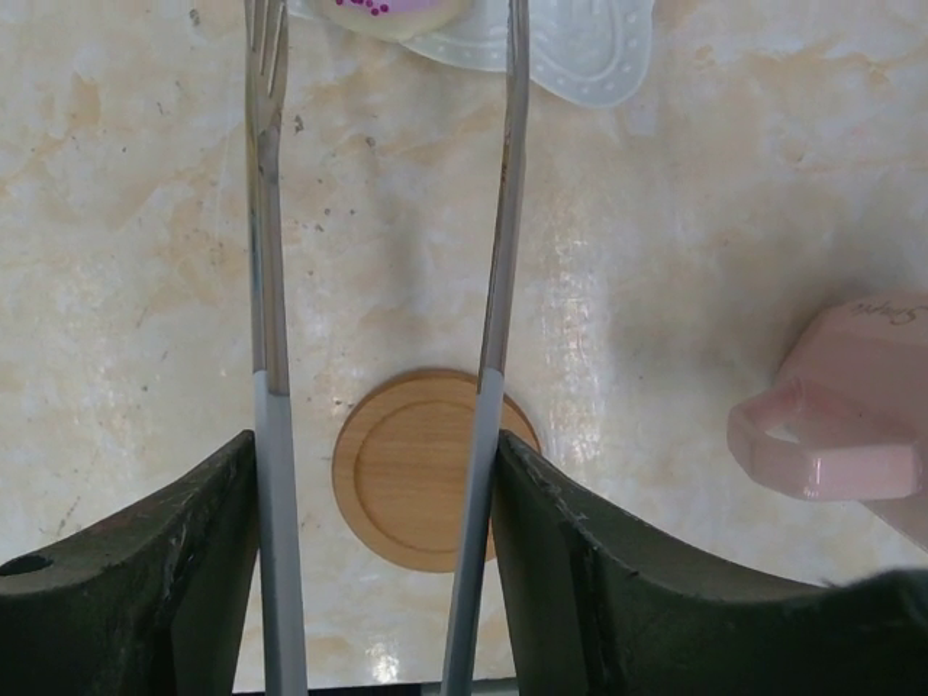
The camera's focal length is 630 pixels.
With 4 cm more along my pointing direction, would I still be short of the wooden coaster at [411, 479]? Return a boolean. -> True
Need to know: does aligning with the pale pink mug at [882, 377] require a leftward move of the jaws? Return a boolean. -> False
Figure out whether the wooden coaster at [411, 479] lies left or right of the hand. Tell me briefly. -> To bring the tool in line with the wooden coaster at [411, 479], nudge it right.
